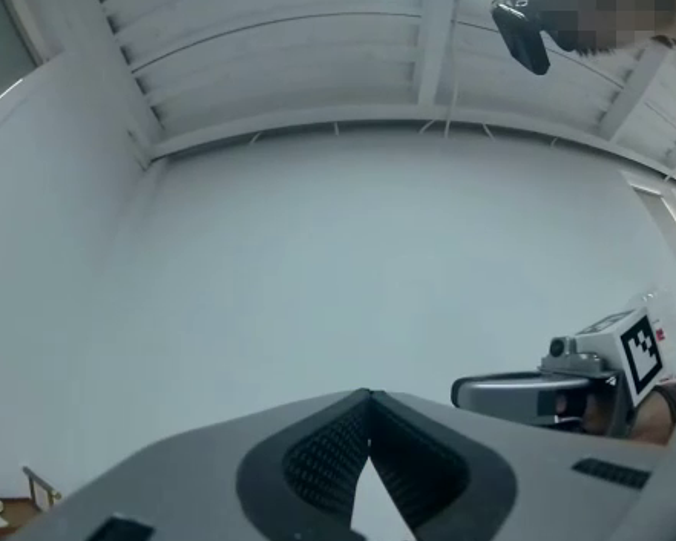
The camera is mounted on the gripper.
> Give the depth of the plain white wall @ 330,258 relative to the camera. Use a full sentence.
The distance between the lens and the plain white wall @ 330,258 is 3.5 feet.
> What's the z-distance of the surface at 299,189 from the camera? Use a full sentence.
The surface at 299,189 lies at roughly 4.3 feet from the camera.
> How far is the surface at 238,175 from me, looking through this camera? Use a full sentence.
From where the picture was taken, the surface at 238,175 is about 4.6 feet away.
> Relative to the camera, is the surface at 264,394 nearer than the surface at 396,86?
Yes
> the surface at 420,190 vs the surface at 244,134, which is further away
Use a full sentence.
Checking the surface at 420,190 against the surface at 244,134, the farther from the camera turns out to be the surface at 244,134.
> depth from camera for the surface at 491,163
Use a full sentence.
Seen from the camera, the surface at 491,163 lies at a depth of 4.3 feet.
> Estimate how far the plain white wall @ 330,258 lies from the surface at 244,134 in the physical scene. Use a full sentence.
distance from the surface at 244,134 to the plain white wall @ 330,258 is roughly 3.8 feet
